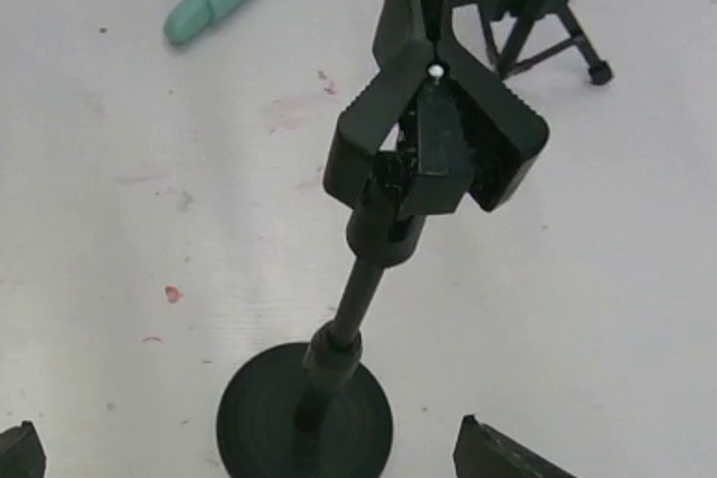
lateral move to align with the small black tripod stand at (302, 428): right: 2.3 cm
the small black tripod stand at (302, 428) depth along approach from the fingertips: 16.7 cm
